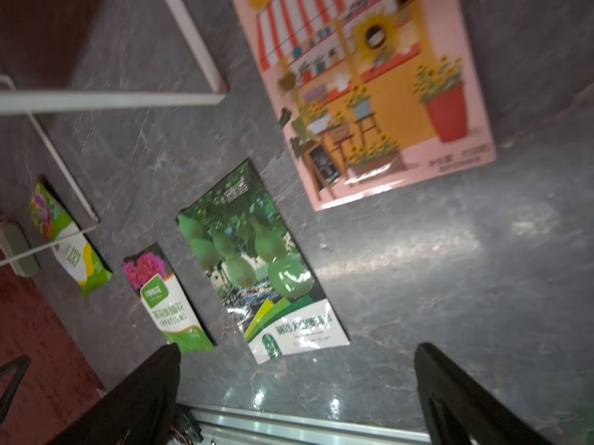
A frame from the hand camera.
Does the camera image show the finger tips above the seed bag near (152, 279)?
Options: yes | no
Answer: no
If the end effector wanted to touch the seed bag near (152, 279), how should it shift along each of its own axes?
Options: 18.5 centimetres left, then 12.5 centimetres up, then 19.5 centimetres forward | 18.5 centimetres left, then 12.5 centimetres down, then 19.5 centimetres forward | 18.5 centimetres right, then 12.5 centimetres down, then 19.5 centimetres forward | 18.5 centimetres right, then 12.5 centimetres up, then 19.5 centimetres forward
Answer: 18.5 centimetres left, then 12.5 centimetres down, then 19.5 centimetres forward
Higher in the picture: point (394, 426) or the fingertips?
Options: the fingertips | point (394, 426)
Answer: the fingertips
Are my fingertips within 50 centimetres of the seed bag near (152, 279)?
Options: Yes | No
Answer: Yes
